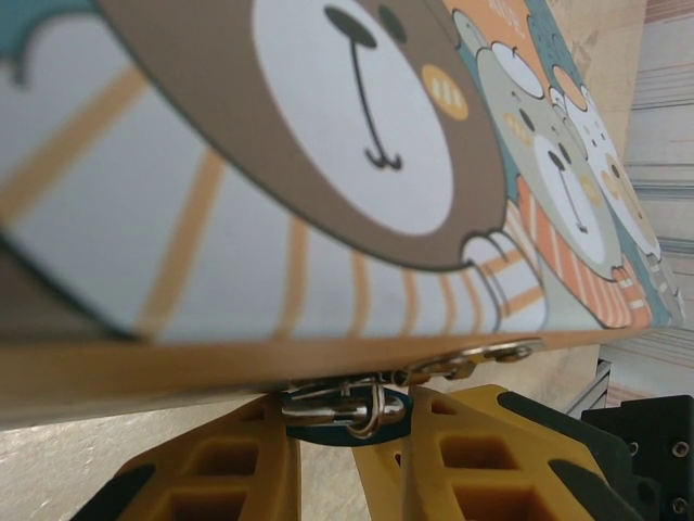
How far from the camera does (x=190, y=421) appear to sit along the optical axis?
15.8 cm

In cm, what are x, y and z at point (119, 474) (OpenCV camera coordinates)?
(-3.3, 3.2, 6.2)

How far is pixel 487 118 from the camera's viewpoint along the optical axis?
0.071 metres

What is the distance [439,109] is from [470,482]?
53 millimetres

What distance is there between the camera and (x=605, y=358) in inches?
24.31

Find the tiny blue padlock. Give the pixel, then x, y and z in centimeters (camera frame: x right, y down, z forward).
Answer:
(331, 431), at (-0.2, 3.2, 7.8)

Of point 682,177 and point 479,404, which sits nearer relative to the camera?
point 479,404

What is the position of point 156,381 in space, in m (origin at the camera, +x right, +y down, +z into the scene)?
(-0.022, 0.015, 0.050)

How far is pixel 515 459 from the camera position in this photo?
0.212ft

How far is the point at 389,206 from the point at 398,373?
3.8cm

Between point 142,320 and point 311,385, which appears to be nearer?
point 142,320

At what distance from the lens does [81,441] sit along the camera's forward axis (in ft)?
0.435

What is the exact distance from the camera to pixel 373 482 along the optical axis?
4.70 inches

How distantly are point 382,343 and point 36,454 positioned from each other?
13.2cm

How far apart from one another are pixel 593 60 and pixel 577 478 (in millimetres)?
449

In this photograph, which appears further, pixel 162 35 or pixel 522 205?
pixel 522 205

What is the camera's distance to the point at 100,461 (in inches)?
5.42

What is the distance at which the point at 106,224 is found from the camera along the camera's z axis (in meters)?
0.032
